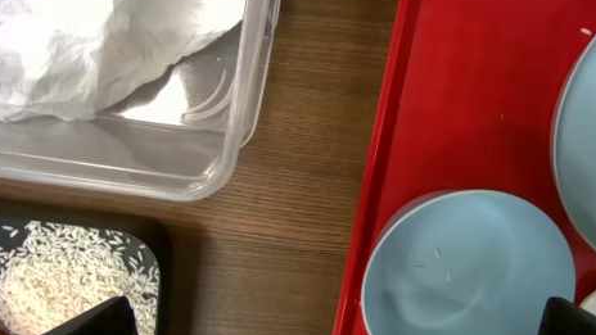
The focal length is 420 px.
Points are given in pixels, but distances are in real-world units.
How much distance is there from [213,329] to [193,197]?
165mm

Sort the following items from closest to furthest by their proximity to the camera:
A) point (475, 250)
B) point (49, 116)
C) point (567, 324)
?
1. point (567, 324)
2. point (49, 116)
3. point (475, 250)

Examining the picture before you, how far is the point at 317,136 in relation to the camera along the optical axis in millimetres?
256

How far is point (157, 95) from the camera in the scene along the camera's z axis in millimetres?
250

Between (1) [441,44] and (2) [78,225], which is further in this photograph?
(2) [78,225]

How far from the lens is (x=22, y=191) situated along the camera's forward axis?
0.27 m

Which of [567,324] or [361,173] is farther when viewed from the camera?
[361,173]

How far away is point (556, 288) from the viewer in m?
0.23

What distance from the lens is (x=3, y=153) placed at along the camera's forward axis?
198 mm

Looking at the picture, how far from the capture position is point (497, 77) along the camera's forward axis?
239 mm

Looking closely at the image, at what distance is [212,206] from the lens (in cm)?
26.9

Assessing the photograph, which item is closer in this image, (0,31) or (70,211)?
(0,31)

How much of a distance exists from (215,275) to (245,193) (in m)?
0.06

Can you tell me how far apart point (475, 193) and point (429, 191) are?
35mm

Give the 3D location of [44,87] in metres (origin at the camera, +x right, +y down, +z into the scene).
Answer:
(-0.111, -0.035, 0.196)

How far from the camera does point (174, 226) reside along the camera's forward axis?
0.27 meters

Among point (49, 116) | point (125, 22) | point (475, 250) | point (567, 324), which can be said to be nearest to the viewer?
point (567, 324)

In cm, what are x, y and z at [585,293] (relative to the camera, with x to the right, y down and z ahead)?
(19.6, 8.6, 26.3)

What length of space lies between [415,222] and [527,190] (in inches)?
2.97

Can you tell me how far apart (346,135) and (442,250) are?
9.7cm

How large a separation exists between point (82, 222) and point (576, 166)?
0.31m

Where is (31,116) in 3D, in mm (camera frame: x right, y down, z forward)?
(-130, -25, 218)

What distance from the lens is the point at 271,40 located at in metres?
0.24
